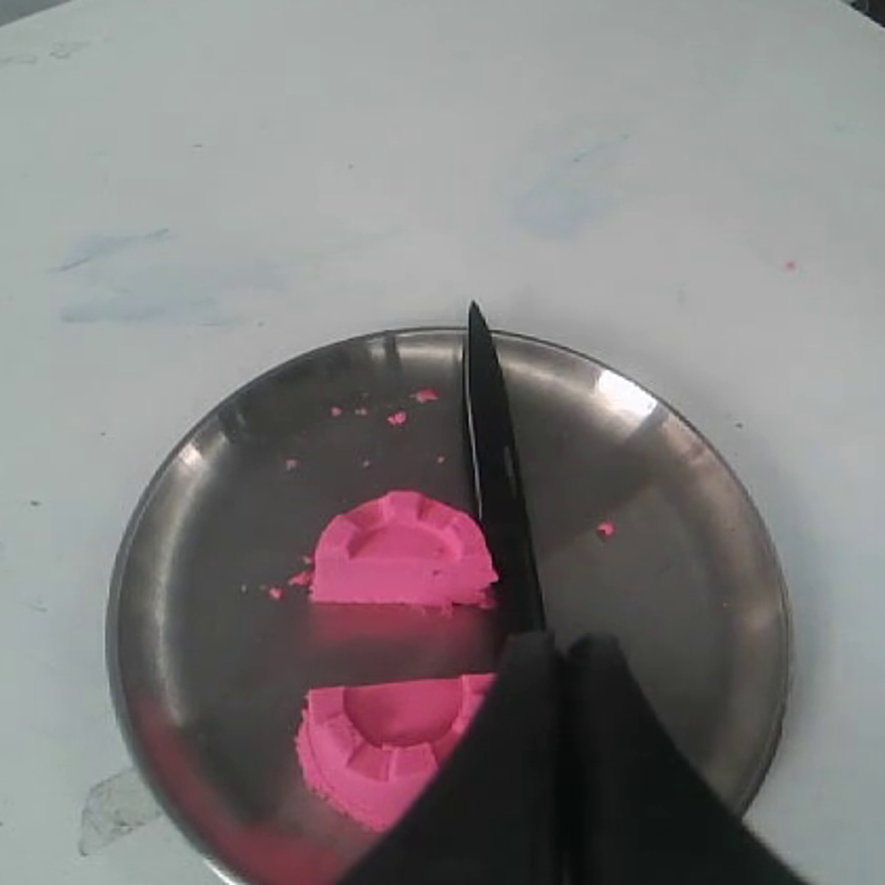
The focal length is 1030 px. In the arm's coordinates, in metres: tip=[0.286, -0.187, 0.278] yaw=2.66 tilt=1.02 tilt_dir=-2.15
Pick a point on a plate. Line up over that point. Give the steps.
Plate: pixel (654, 553)
Spot straight below the gripper: below the picture
Error right in the picture ≈ 0.086 m
Error up in the picture ≈ 0.181 m
Picture right, in the arm's axes = (cos(yaw), sin(yaw)) = (cos(2.66), sin(2.66)) = (-0.886, 0.463)
Picture up, in the arm's axes = (-sin(yaw), cos(yaw)) = (-0.463, -0.886)
Move = error right × picture right + error up × picture up = 0.086 × (-0.886, 0.463) + 0.181 × (-0.463, -0.886) = (-0.160, -0.121) m
Goal = tip + move = (0.286, -0.187) + (-0.160, -0.121) = (0.126, -0.308) m
Distance to move = √((-0.160)² + (-0.121)²) = 0.201 m
Lined up before the move (within 0.02 m)? 0.201 ≥ 0.02, so no
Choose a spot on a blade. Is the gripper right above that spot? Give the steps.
Blade: pixel (497, 476)
Spot straight below the gripper: below the picture
Error right in the picture ≈ 0.016 m
Error up in the picture ≈ 0.211 m
Picture right, in the arm's axes = (cos(yaw), sin(yaw)) = (cos(2.66), sin(2.66)) = (-0.886, 0.463)
Picture up, in the arm's axes = (-sin(yaw), cos(yaw)) = (-0.463, -0.886)
Move = error right × picture right + error up × picture up = 0.016 × (-0.886, 0.463) + 0.211 × (-0.463, -0.886) = (-0.112, -0.180) m
Goal = tip + move = (0.286, -0.187) + (-0.112, -0.180) = (0.174, -0.367) m
Distance to move = √((-0.112)² + (-0.180)²) = 0.212 m
Lined up (within 0.02 m)? 0.212 ≥ 0.02, so no
